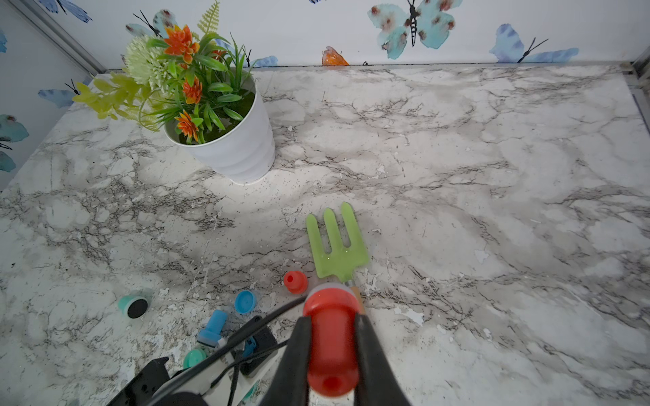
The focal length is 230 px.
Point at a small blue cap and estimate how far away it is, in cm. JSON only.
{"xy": [244, 300], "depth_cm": 29.4}
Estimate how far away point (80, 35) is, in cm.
55.8
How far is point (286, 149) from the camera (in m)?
0.390
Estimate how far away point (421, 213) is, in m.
0.307
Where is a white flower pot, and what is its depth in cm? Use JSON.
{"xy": [240, 155], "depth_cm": 29.4}
